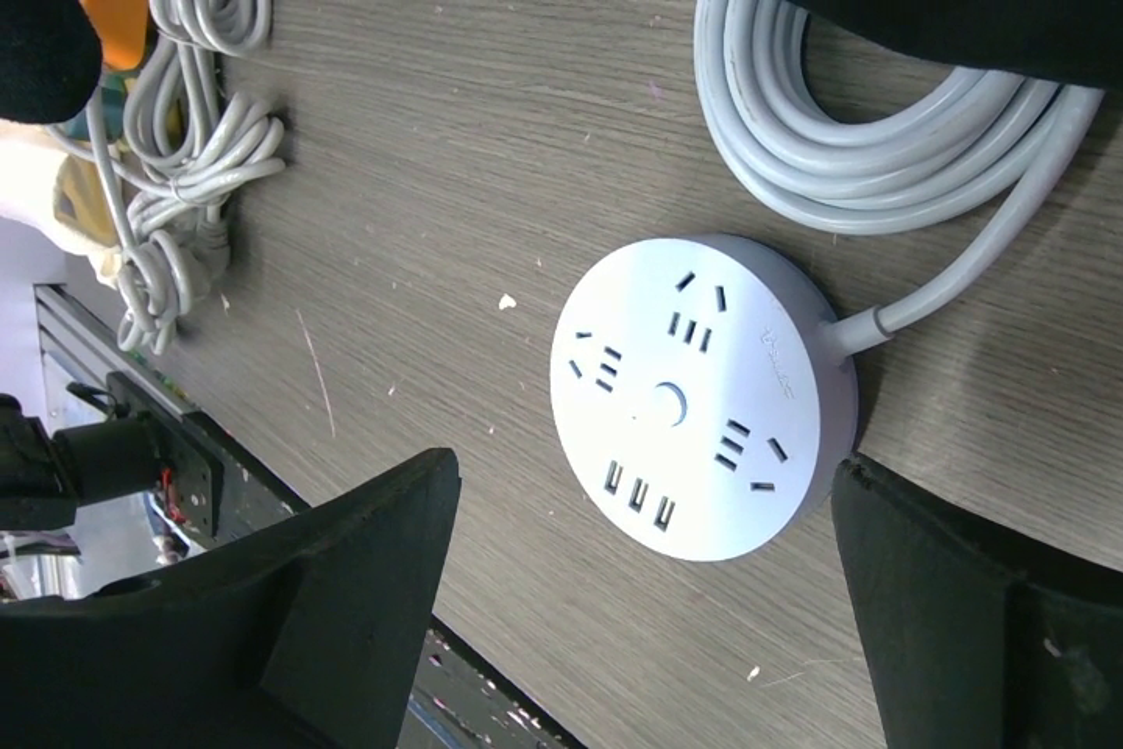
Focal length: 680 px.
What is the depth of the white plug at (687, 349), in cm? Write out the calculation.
True size ≈ 10.2 cm
Edges: (646, 241), (761, 544)
Size in pixels = sqrt((761 - 646)^2 + (544 - 241)^2) = 324 px
Depth = focal length * true size / size in pixels = 680 * 10.2 / 324 = 21.4 cm
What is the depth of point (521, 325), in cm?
29.8
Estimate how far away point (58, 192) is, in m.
0.485
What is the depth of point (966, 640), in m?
0.086
